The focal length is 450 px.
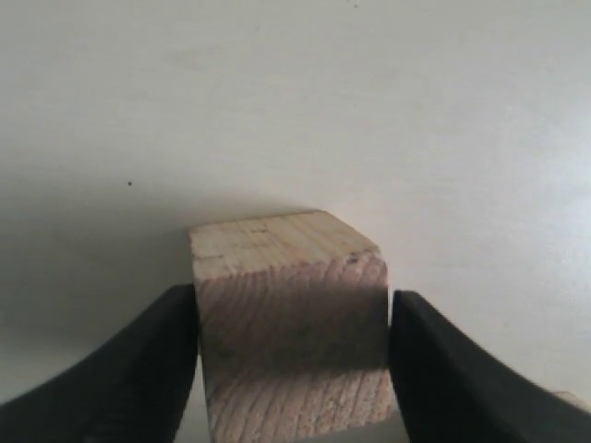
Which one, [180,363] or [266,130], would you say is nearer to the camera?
[180,363]

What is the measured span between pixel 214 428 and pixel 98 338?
59 millimetres

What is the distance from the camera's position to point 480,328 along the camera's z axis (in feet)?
0.627

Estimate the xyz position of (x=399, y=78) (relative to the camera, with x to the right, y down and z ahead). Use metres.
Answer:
(0.037, -0.042, 0.159)

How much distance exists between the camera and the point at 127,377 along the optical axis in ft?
0.246

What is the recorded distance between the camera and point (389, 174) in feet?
0.543

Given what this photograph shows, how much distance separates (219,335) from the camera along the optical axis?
0.106 meters

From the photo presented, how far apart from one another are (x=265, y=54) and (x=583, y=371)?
20.2cm

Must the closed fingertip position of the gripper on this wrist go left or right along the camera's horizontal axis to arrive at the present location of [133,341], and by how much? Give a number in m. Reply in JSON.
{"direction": "left", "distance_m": 0.032}

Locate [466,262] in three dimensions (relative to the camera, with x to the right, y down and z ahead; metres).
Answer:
(0.069, 0.025, 0.182)

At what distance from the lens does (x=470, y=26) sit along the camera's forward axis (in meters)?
0.161

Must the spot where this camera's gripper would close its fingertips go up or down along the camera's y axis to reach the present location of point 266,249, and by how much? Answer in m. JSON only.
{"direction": "up", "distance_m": 0.019}

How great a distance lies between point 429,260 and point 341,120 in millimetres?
66

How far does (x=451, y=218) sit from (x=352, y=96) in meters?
0.062

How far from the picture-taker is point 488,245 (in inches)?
7.22

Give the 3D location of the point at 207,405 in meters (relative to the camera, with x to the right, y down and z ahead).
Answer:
(-0.021, 0.050, 0.111)

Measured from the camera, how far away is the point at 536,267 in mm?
192

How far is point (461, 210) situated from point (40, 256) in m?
0.147

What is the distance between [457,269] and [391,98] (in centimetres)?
7.4

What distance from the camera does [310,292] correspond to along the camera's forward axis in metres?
0.110

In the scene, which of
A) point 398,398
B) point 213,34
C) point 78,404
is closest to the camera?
point 78,404

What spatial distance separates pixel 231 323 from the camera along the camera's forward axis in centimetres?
10.7

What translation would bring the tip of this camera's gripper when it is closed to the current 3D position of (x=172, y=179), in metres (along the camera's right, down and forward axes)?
(-0.041, -0.039, 0.026)

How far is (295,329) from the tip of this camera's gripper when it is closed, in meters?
0.008

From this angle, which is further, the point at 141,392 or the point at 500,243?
the point at 500,243

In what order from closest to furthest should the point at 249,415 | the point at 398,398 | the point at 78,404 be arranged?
the point at 78,404 → the point at 398,398 → the point at 249,415
